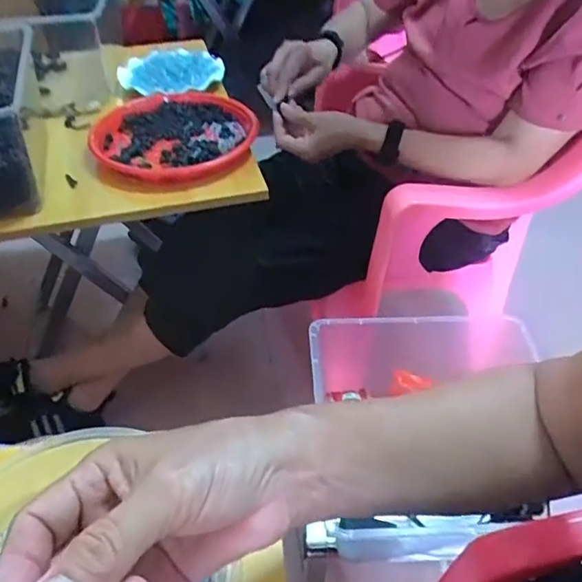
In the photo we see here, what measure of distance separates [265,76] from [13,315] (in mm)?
844

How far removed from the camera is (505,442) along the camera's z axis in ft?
1.052

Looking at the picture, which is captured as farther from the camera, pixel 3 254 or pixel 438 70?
pixel 3 254

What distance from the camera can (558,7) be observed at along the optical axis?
61.6 cm

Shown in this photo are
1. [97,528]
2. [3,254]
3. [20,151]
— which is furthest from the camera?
[3,254]

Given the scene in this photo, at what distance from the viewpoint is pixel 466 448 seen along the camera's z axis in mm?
313

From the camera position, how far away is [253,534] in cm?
24.4

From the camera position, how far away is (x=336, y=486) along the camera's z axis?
27.2cm

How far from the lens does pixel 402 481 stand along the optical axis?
0.295 metres

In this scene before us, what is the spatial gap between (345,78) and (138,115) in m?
0.370

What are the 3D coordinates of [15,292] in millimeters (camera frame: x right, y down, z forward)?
(-656, 4, 1277)

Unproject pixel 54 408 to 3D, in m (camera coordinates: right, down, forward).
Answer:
(-0.398, 0.198, 0.902)

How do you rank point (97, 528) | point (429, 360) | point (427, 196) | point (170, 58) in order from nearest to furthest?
1. point (97, 528)
2. point (427, 196)
3. point (429, 360)
4. point (170, 58)

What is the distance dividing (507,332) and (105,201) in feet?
1.917

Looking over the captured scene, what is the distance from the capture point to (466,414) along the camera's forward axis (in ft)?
1.048

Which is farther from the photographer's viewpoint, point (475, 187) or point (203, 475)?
point (475, 187)

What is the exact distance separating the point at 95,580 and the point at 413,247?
25.96 inches

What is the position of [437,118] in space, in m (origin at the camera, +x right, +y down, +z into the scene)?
(0.222, -0.262, 0.816)

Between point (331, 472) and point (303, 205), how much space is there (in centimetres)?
74.9

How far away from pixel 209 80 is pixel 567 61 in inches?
22.12

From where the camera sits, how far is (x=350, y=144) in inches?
30.06

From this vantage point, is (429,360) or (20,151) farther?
(429,360)

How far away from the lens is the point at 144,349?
84.3 centimetres
